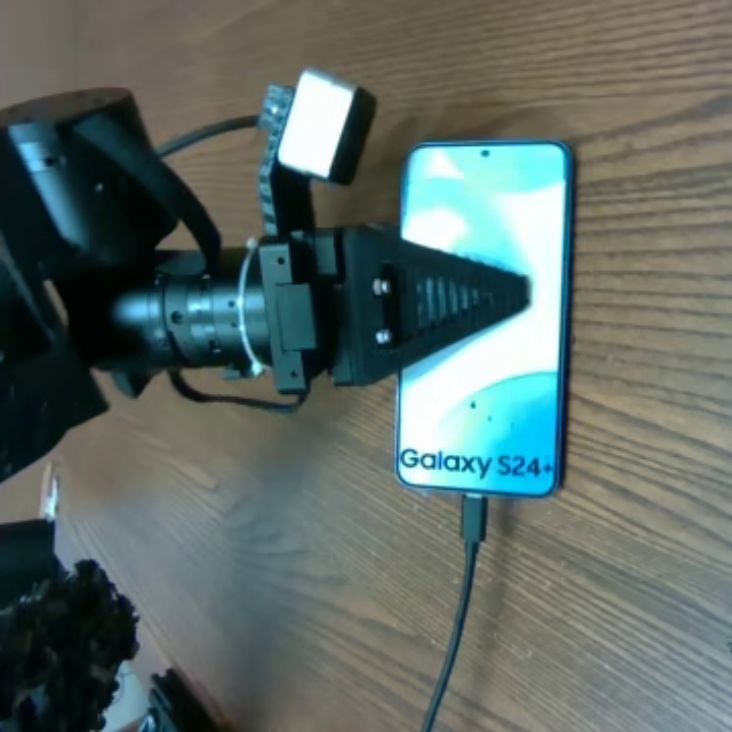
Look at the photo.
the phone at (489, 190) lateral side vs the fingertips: right
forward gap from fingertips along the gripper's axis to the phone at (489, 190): 9.4 inches
